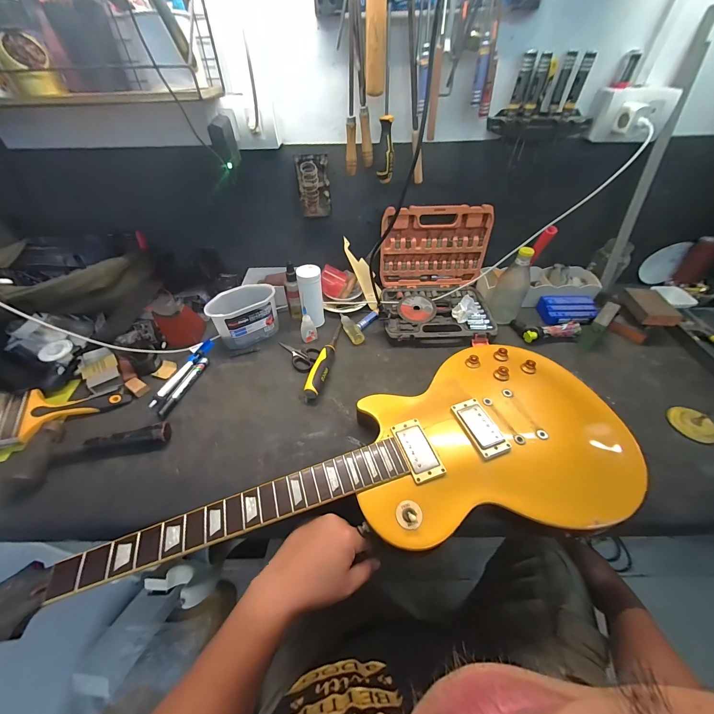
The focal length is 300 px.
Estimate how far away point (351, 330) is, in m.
0.695
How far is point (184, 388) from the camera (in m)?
0.576
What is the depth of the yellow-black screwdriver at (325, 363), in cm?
63.2
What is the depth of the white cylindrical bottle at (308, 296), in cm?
67.4
